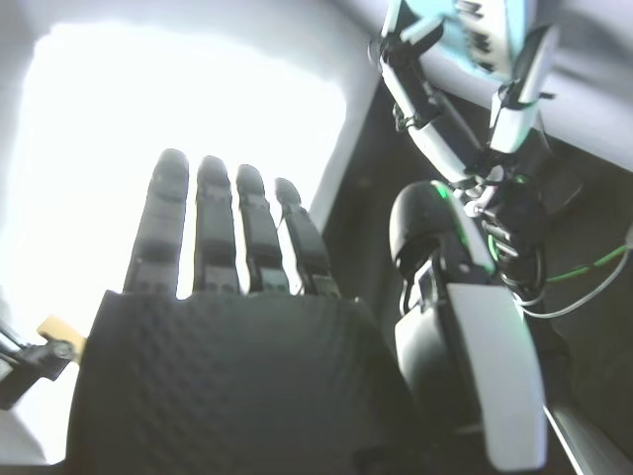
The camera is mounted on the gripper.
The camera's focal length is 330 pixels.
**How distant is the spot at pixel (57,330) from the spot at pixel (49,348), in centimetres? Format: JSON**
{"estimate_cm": 2.1}

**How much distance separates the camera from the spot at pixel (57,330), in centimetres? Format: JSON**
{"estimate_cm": 30.2}

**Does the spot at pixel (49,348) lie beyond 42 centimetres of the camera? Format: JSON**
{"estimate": false}

